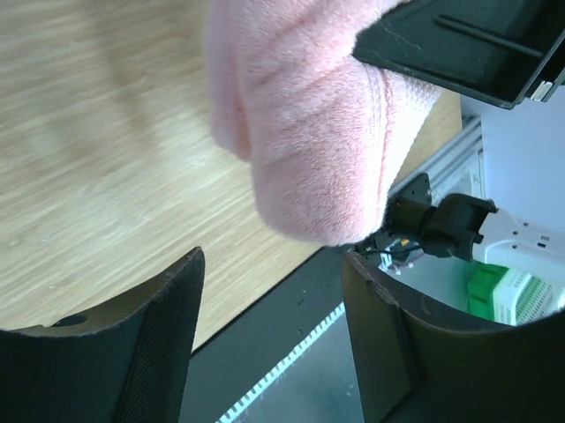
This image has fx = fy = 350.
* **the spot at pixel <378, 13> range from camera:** 6 in
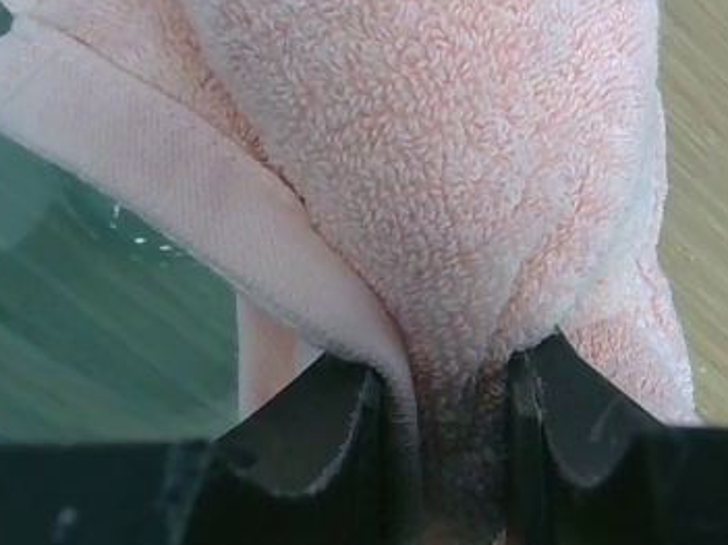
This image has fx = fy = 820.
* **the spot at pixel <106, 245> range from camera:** 14 in
